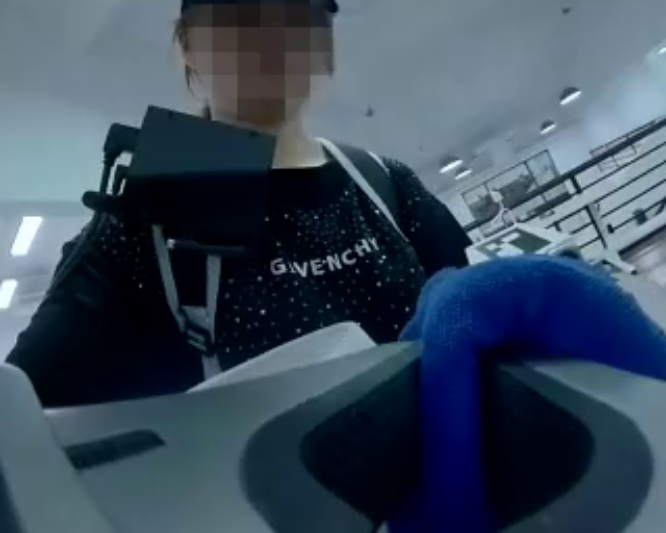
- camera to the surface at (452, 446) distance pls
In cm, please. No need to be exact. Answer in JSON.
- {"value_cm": 9}
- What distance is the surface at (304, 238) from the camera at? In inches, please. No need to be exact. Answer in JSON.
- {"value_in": 16}
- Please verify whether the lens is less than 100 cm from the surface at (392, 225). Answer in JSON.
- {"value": true}
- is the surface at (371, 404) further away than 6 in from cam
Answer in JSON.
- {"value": false}
